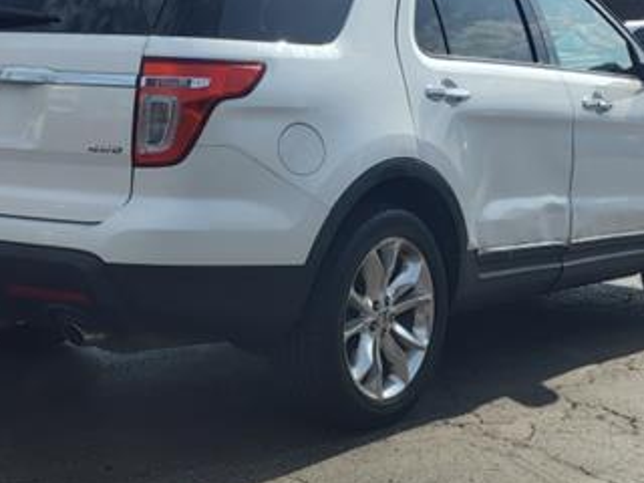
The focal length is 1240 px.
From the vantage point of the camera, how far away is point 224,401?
5.26 meters

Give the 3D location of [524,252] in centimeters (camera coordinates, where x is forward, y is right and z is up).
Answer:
(545, 88, -5)

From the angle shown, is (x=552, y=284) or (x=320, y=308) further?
(x=552, y=284)

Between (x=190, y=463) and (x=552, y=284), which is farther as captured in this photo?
(x=552, y=284)

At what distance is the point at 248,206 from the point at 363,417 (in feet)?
3.34

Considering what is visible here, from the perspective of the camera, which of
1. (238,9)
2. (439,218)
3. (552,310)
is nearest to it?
(238,9)

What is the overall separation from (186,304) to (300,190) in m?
0.56

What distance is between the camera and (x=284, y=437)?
4764mm

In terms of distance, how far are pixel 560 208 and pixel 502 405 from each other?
101 cm

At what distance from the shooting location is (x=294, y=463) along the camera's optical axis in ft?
14.7

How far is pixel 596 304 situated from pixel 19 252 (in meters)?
4.20

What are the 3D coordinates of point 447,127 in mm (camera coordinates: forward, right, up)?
(4926, 498, 451)

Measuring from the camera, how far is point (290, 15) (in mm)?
4379

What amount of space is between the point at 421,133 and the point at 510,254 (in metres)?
0.87

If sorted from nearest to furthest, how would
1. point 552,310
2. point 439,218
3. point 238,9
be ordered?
point 238,9
point 439,218
point 552,310

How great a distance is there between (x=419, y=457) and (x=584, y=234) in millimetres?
1789

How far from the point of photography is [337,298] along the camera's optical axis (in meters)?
4.45

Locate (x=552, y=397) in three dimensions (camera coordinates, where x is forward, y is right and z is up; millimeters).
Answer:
(5338, 969, -653)

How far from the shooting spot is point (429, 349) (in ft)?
16.3

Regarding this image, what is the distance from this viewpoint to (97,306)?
403cm

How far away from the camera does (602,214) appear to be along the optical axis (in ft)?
19.7

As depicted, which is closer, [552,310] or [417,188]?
[417,188]

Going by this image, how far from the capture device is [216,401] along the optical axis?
5253 millimetres
